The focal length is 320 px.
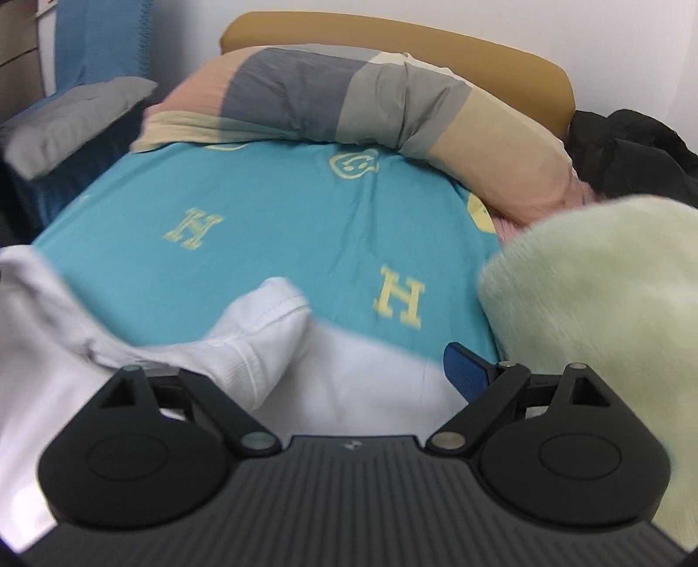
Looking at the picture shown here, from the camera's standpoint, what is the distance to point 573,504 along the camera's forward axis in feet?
0.107

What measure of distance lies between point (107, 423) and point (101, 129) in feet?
2.399

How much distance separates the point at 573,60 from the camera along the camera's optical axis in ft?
1.765

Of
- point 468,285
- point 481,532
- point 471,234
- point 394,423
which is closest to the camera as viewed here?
point 481,532

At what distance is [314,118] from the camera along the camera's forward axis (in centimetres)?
38.3

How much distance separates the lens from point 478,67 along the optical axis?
55.1 centimetres

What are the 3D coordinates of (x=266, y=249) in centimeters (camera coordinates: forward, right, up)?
(26.8, -7.4, 1.8)

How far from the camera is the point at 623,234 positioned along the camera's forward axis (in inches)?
5.14

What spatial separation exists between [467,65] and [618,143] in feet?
1.253

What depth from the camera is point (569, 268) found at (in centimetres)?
14.7

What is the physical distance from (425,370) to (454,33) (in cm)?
73.3

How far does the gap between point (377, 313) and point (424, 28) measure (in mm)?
677

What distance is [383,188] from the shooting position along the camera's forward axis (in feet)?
1.169

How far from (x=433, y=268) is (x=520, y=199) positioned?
0.180 metres

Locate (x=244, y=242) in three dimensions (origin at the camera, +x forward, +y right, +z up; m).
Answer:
(0.271, -0.095, 0.025)

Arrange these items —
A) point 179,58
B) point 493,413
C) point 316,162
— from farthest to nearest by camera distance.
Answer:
point 179,58 > point 316,162 > point 493,413

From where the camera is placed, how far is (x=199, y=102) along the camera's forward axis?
37.1 cm

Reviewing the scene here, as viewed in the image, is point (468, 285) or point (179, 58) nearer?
point (468, 285)

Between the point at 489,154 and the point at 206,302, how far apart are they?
0.354 m

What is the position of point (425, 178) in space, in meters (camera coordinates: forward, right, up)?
(0.385, 0.089, 0.115)

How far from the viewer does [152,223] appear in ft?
0.896

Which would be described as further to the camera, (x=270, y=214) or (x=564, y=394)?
(x=270, y=214)

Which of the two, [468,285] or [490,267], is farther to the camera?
[468,285]
